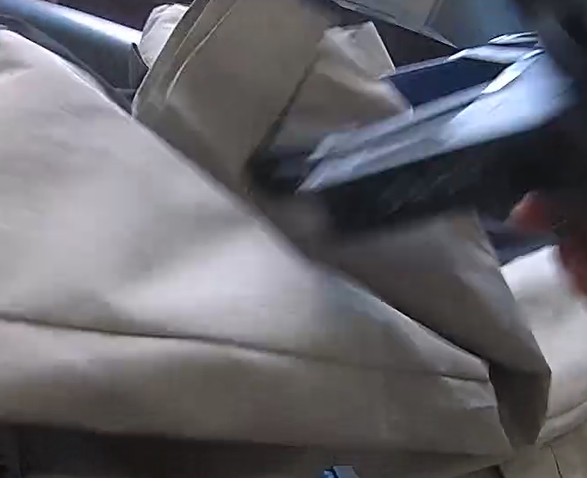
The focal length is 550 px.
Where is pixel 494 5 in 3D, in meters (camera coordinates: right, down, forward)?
(0.768, -0.865, 1.812)

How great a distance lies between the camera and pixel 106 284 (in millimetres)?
99

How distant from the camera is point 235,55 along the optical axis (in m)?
0.154

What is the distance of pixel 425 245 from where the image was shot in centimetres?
15.2

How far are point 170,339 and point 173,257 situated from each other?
0.021 m

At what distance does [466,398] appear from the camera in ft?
0.496

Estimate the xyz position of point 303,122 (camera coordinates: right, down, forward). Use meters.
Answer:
(0.004, -0.034, 0.160)

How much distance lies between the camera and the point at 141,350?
9.4cm

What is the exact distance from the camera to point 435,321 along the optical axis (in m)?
0.158

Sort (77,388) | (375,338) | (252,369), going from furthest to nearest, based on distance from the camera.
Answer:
(375,338) → (252,369) → (77,388)

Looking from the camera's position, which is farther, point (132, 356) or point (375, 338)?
point (375, 338)

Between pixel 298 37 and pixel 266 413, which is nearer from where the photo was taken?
pixel 266 413

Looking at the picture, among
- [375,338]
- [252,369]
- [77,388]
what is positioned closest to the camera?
[77,388]

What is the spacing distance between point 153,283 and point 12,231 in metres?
0.030

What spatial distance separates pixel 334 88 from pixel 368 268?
0.174 feet

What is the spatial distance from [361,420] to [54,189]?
0.088m

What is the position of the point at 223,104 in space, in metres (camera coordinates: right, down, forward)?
(-0.019, -0.039, 0.155)

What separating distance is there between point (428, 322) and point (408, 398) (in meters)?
0.028

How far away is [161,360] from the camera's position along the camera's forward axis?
0.314 feet

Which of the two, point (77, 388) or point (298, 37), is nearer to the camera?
point (77, 388)

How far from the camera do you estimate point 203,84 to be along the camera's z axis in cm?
15.3

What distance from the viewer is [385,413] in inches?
5.22

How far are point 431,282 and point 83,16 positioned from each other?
0.813 metres
